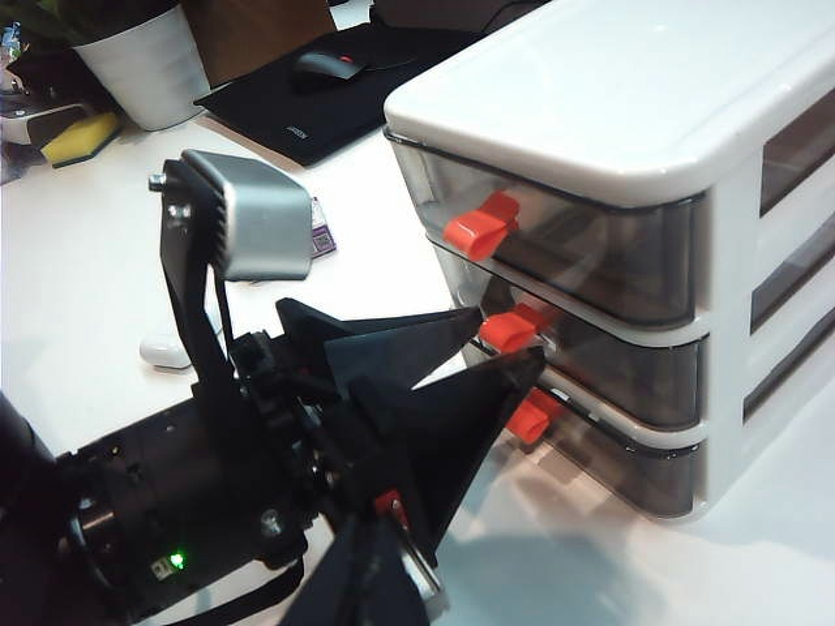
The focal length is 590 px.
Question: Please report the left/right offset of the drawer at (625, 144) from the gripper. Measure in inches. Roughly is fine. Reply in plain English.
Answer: I need to move sideways to line up with the drawer at (625, 144), and the move is 2 inches to the right.

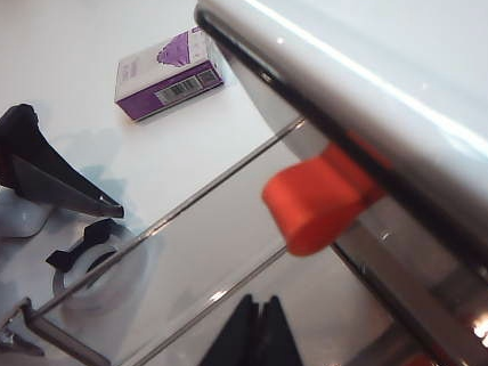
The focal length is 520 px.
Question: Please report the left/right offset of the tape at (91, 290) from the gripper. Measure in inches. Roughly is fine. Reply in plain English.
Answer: I need to move sideways to line up with the tape at (91, 290), and the move is 4 inches to the left.

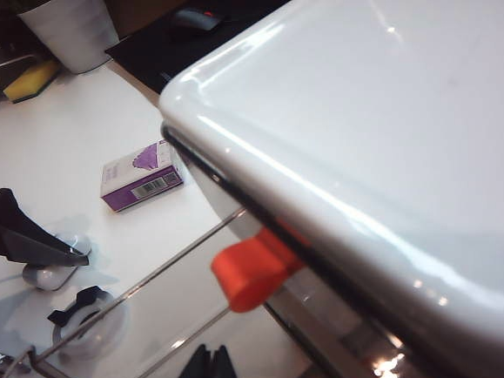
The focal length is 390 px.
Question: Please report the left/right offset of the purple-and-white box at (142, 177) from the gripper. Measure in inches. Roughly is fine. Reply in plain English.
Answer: I need to move sideways to line up with the purple-and-white box at (142, 177), and the move is 4 inches to the left.

